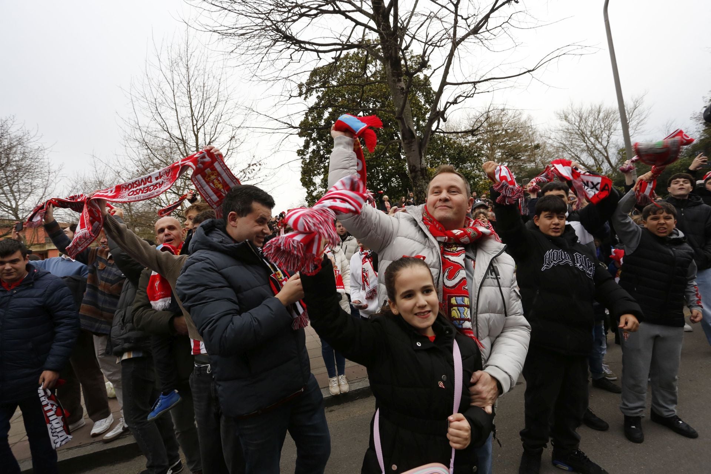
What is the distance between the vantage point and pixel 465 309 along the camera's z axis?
1.73 m

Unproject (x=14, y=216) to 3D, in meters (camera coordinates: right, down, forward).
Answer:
(-10.34, -0.64, 10.99)

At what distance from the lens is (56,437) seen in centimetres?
286

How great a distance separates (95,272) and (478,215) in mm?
5409

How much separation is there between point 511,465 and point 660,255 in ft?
7.55

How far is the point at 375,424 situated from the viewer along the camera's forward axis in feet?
5.39

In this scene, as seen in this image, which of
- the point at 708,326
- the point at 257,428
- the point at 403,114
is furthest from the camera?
the point at 403,114

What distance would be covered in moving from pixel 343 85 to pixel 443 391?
618 cm

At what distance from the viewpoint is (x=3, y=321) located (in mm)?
2807

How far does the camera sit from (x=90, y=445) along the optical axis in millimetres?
3643

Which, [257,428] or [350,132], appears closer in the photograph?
[350,132]

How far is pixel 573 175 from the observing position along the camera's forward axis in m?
3.03

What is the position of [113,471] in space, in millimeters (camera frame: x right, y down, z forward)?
(-2295, 2221, 3434)

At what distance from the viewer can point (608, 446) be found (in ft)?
10.3

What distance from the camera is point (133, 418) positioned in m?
2.93

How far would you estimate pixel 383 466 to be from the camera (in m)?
1.55

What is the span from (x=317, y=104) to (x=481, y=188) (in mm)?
11002

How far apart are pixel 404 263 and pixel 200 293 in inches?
40.1

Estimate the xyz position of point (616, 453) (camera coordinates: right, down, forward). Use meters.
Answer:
(2.18, 1.81, 3.02)

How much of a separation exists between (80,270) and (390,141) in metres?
5.42

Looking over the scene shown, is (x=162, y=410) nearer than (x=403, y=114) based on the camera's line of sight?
Yes

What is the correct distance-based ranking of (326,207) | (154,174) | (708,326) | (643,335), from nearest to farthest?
(326,207) < (154,174) < (643,335) < (708,326)

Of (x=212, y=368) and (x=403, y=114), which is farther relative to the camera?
(x=403, y=114)
